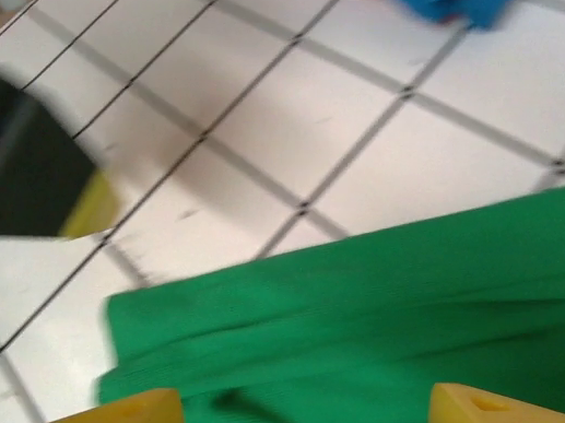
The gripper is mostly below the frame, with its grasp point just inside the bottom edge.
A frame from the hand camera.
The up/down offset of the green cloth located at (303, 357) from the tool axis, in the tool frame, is 2.9in down.
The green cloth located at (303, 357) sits 5.0in from the gripper's fingertips.
